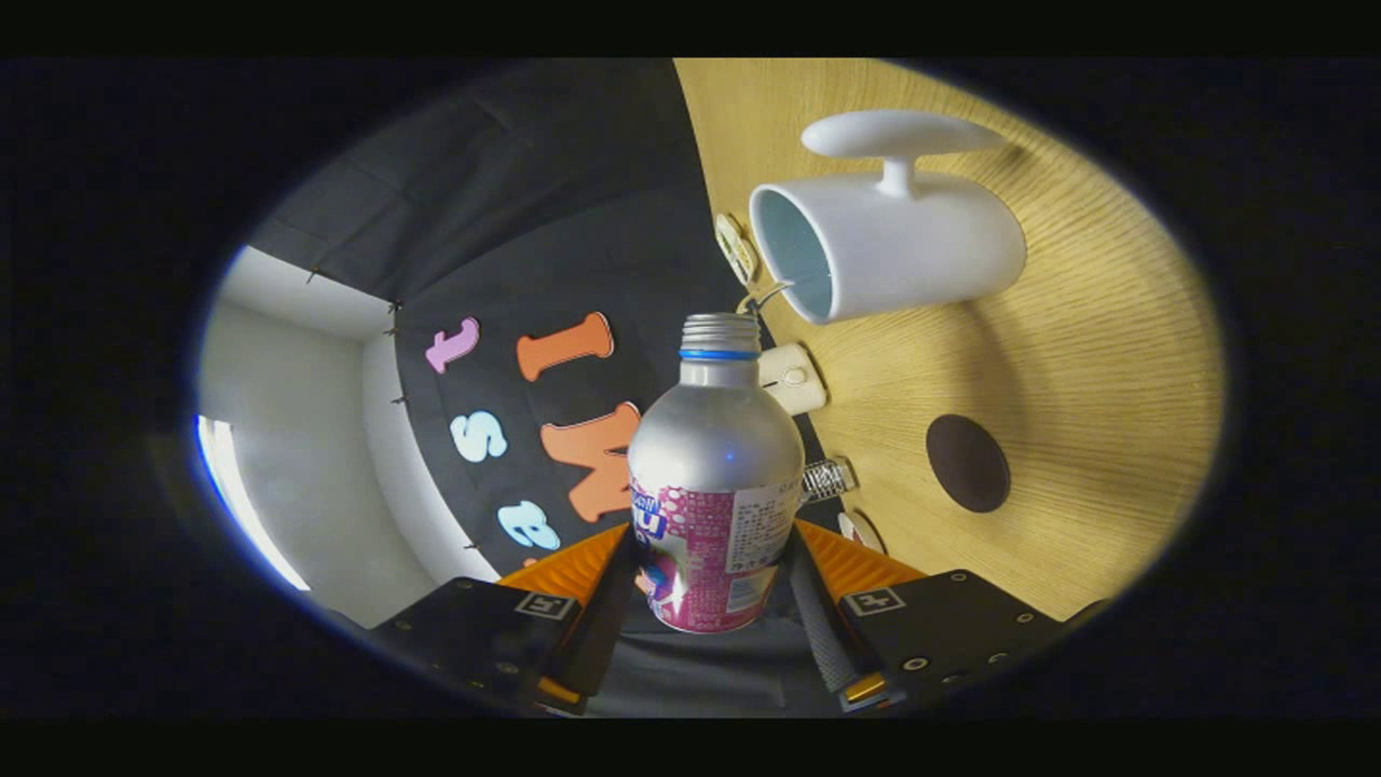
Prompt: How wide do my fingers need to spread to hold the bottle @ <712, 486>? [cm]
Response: 5.8 cm

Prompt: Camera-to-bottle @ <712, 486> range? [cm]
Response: 10.1 cm

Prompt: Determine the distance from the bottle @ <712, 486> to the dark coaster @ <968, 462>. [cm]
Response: 20.4 cm

